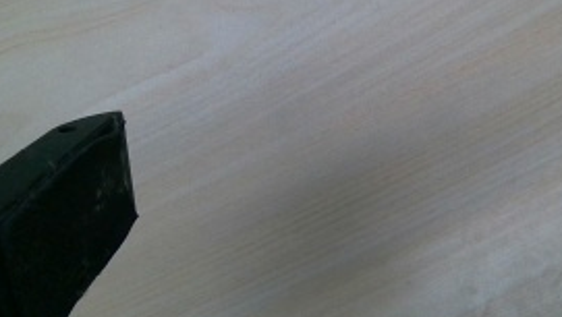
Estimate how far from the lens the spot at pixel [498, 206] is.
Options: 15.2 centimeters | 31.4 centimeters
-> 15.2 centimeters
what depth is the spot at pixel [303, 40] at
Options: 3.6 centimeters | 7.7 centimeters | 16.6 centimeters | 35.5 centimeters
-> 16.6 centimeters
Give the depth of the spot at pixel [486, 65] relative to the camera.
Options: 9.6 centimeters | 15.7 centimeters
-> 15.7 centimeters
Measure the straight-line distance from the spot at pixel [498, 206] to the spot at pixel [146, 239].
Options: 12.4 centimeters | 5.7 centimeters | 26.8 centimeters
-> 12.4 centimeters
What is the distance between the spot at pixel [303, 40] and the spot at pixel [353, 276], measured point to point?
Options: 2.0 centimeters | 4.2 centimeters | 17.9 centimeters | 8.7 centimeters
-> 8.7 centimeters
